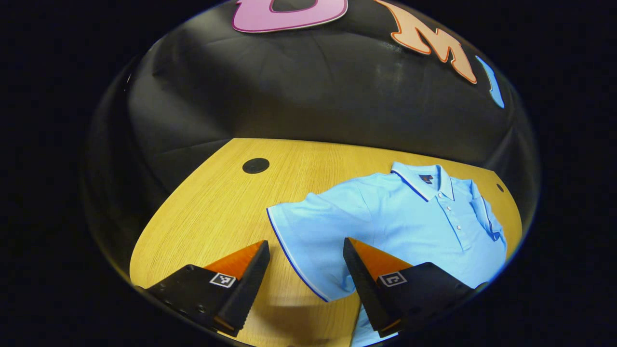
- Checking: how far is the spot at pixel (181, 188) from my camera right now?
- Roughly 22.0 cm.
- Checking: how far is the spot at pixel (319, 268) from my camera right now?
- Roughly 13.0 cm.
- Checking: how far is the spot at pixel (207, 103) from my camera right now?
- Roughly 29.8 cm.
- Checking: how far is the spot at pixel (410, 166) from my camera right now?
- Roughly 28.5 cm.
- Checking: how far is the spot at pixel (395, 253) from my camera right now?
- Roughly 14.0 cm.
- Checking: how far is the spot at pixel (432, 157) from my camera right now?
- Roughly 33.8 cm.
